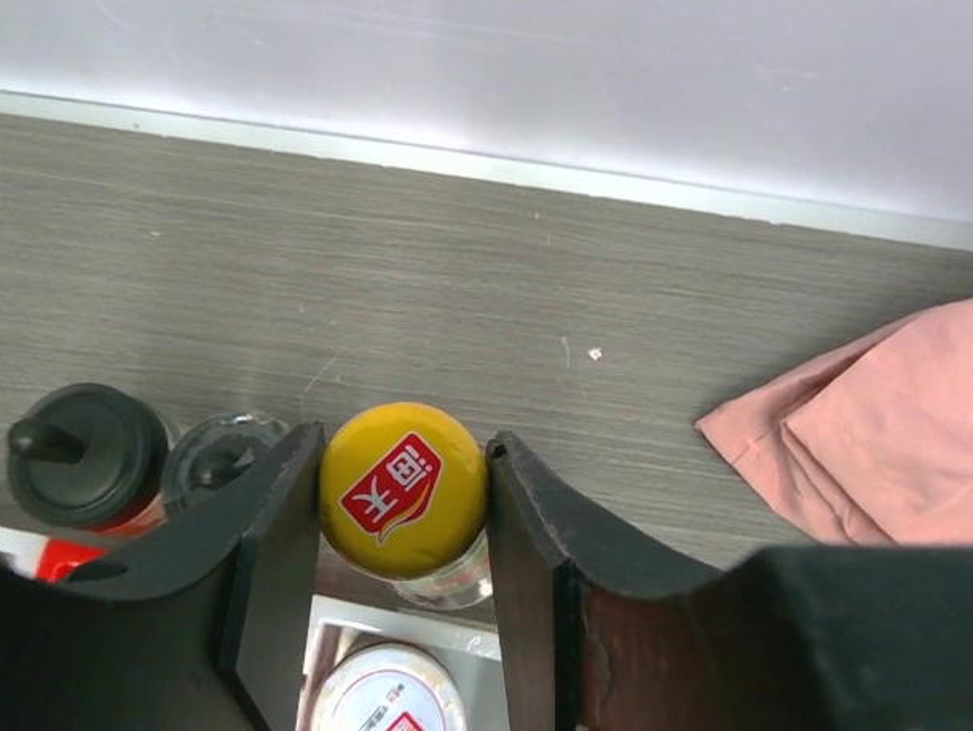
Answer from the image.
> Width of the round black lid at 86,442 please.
0.061 m
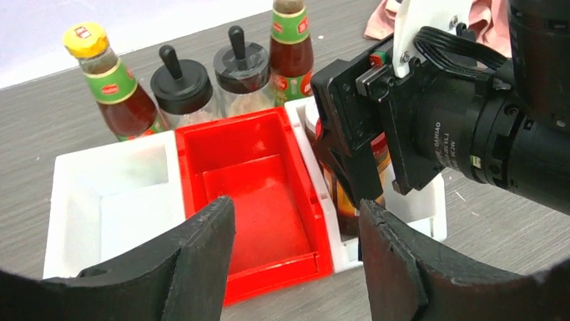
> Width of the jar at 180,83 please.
0.058 m
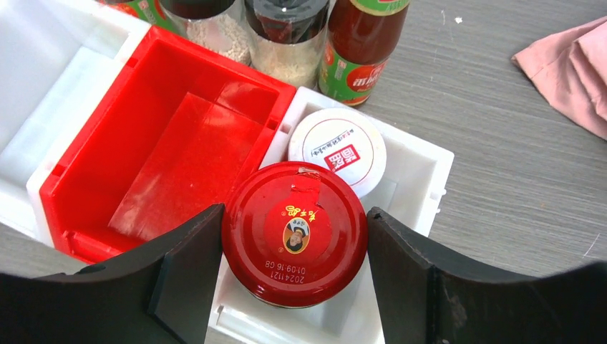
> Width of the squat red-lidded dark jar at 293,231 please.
0.062 m
